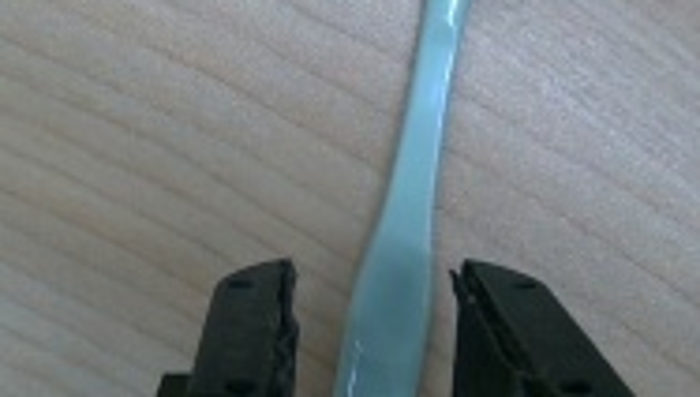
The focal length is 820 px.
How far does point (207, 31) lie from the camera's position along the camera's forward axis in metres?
0.13

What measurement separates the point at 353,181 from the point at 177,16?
1.45 inches

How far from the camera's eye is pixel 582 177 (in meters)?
0.13

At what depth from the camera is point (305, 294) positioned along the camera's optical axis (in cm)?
13.0

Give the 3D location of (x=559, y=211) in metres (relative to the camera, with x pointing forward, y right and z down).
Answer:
(0.130, 0.033, 0.002)

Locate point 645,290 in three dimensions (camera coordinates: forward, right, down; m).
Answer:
(0.131, 0.047, 0.015)

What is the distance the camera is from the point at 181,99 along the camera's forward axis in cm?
12.7

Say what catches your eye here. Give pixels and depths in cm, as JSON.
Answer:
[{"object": "toothbrush", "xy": [394, 335], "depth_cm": 12.8}]

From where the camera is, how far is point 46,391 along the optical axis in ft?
0.42

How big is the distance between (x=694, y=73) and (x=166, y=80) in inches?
3.18

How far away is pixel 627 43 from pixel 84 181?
0.283 ft

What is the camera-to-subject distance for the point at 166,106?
127mm

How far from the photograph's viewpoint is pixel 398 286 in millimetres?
128

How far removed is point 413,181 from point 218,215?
31 mm

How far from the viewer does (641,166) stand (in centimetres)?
13.0
